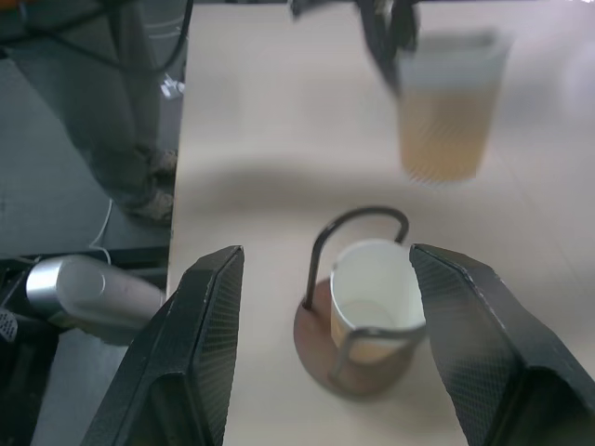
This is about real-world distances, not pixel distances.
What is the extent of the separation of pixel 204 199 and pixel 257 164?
7.5 cm

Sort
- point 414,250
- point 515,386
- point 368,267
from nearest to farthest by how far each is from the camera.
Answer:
point 515,386 < point 414,250 < point 368,267

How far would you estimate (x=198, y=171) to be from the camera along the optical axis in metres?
0.418

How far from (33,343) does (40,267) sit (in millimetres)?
83

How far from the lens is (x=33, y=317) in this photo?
39.2cm

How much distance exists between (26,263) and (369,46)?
0.469 metres

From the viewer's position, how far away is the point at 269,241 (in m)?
0.367

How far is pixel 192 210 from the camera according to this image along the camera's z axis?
388 millimetres

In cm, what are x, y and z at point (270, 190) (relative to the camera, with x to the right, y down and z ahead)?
(-2.5, -3.7, 40.4)

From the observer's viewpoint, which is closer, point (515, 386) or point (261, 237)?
point (515, 386)

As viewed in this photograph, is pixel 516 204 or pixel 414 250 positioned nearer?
pixel 414 250

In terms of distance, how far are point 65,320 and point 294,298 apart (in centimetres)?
27.3

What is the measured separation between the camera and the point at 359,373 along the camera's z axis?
11.58 inches

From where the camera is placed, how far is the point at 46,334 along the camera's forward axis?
399 millimetres

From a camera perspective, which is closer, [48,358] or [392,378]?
[392,378]

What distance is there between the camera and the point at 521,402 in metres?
0.061

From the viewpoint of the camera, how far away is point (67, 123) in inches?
35.45

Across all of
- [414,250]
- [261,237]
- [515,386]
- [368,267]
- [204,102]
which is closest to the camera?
[515,386]

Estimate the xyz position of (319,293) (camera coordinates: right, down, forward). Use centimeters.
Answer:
(2.4, 6.2, 32.9)

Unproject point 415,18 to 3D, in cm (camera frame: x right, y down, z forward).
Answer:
(7.2, -12.1, 21.3)

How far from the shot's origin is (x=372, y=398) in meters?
0.285

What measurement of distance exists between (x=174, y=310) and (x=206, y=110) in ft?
1.481

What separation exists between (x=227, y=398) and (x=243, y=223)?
30.7cm
